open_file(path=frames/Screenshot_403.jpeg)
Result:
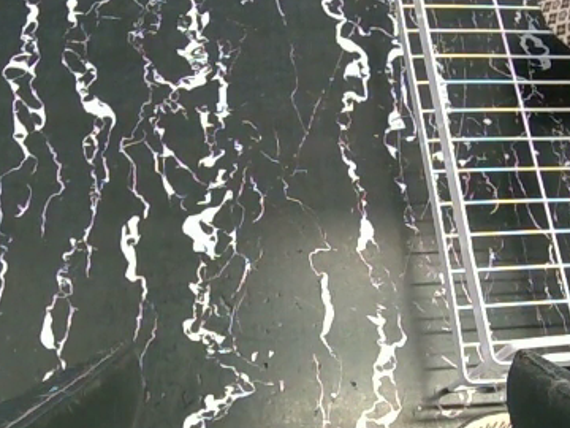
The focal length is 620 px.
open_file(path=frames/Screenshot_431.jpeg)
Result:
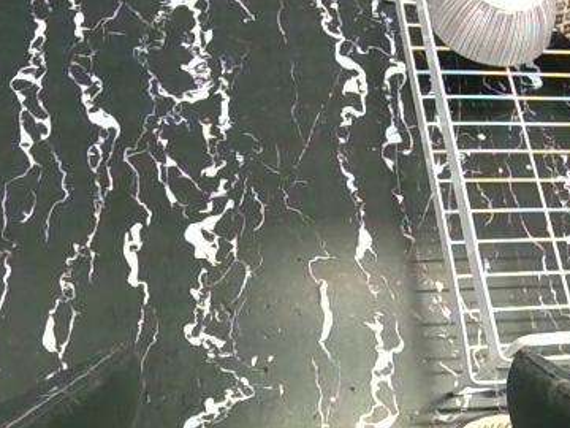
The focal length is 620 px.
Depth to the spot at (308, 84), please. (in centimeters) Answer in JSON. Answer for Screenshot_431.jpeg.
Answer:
{"answer_cm": 56.7}
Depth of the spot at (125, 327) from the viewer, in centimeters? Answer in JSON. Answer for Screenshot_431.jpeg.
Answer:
{"answer_cm": 45.0}
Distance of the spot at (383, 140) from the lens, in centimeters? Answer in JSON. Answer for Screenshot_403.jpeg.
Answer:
{"answer_cm": 52.1}
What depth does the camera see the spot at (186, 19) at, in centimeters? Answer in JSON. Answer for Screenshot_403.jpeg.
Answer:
{"answer_cm": 57.1}
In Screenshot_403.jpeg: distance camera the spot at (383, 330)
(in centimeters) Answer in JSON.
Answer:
{"answer_cm": 44.7}
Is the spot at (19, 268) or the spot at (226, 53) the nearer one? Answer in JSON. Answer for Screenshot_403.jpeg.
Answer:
{"answer": "spot at (19, 268)"}
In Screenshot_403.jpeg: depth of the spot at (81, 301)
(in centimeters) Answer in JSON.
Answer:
{"answer_cm": 45.2}
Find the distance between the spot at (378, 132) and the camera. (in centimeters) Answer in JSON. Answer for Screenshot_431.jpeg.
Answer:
{"answer_cm": 54.5}
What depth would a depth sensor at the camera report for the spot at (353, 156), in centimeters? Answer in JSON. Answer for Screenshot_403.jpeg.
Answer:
{"answer_cm": 51.3}
